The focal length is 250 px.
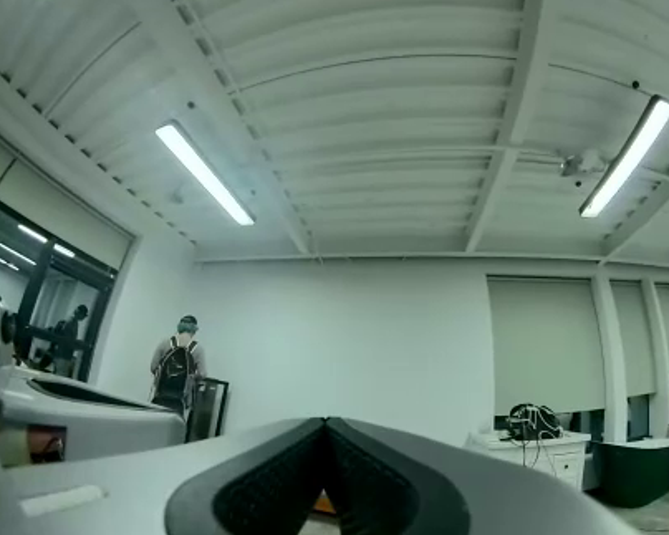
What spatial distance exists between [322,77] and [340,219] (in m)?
1.44

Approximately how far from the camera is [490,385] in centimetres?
204.4

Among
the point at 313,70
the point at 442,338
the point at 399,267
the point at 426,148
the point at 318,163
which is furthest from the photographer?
the point at 399,267

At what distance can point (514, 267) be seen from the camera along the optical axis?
2506 millimetres

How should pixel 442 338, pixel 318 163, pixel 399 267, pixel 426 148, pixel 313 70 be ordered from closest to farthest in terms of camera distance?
pixel 313 70 → pixel 426 148 → pixel 318 163 → pixel 442 338 → pixel 399 267

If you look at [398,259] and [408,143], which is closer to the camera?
[408,143]

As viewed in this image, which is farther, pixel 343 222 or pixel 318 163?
pixel 343 222

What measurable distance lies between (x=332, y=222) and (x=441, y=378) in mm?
1952

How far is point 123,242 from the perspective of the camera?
2.55 m

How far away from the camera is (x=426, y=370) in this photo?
7.355 ft

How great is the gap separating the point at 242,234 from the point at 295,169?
1359 mm

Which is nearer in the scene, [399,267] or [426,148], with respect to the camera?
[426,148]

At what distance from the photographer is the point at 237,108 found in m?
1.56

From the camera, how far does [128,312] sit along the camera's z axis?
2393mm

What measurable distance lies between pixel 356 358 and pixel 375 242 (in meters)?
1.30

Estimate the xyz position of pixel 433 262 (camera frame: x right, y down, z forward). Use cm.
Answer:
(111.0, -6.8, 273.3)

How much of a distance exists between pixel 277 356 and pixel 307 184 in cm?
182.5

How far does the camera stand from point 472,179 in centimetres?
191.4

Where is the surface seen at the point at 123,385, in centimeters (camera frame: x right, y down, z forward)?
(-249.5, 133.1, 219.3)

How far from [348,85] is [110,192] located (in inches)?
105.34

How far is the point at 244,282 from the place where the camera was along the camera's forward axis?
10.334 ft

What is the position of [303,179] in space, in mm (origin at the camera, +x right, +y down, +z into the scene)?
(-265, -776, 2157)

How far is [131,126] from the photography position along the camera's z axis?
161.1 centimetres
